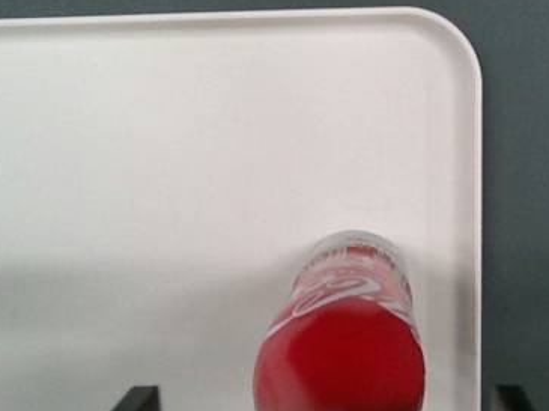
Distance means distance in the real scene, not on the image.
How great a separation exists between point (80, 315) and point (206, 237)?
0.08 m

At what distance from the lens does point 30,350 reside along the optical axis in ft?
1.02

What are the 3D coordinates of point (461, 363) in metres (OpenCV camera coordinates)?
(0.091, 0.078, 0.275)

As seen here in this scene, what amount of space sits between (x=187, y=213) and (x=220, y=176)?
0.95 inches

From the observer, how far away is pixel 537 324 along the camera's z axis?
271 millimetres

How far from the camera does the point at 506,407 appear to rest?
0.12 m

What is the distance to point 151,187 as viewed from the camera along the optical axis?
11.43 inches

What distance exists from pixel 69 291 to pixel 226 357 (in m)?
0.08

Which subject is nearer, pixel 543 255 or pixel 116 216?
pixel 543 255

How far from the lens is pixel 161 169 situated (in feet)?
0.95

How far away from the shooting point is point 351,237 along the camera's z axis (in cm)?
27.2

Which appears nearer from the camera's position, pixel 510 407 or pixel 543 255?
pixel 510 407

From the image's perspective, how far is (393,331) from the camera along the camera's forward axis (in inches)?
6.08

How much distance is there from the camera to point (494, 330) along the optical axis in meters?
0.28

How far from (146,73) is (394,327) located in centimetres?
18.4

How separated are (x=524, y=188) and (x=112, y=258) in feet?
0.67

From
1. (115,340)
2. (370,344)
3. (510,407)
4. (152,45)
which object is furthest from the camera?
(115,340)

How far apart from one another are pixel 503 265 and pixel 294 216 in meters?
0.10

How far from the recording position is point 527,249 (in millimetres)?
268

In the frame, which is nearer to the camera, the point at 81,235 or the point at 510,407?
the point at 510,407

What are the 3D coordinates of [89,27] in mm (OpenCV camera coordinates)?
(-86, -84, 285)

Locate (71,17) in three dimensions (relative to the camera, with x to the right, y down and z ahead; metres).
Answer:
(-0.095, -0.089, 0.288)

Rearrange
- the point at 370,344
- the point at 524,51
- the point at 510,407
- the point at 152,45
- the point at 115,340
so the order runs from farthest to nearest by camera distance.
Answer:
the point at 115,340
the point at 152,45
the point at 524,51
the point at 370,344
the point at 510,407
